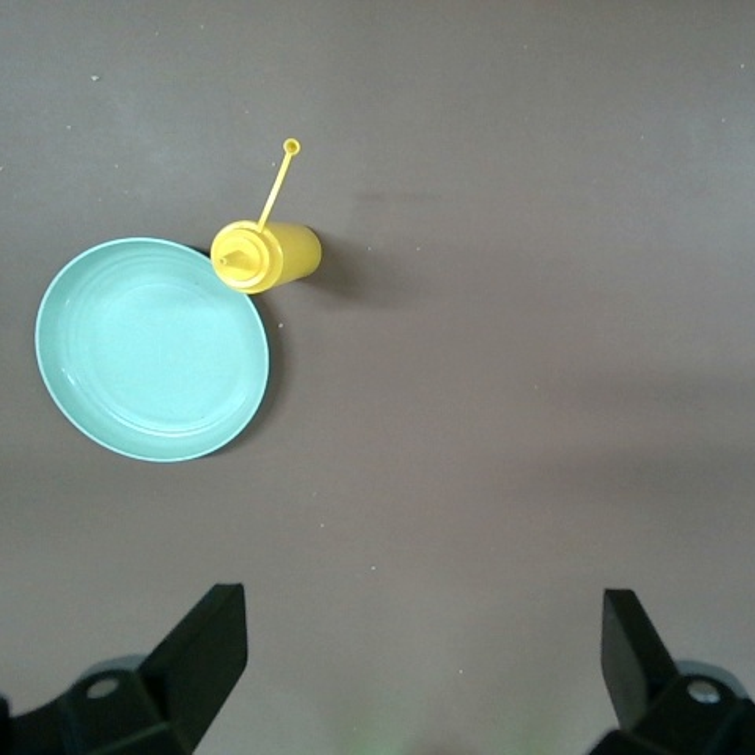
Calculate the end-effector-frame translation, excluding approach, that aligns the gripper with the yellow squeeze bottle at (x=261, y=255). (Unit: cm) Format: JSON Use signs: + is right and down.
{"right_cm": -12.1, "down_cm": -11.3}
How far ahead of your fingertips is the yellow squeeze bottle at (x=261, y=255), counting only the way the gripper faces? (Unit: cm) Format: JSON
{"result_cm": 24.4}
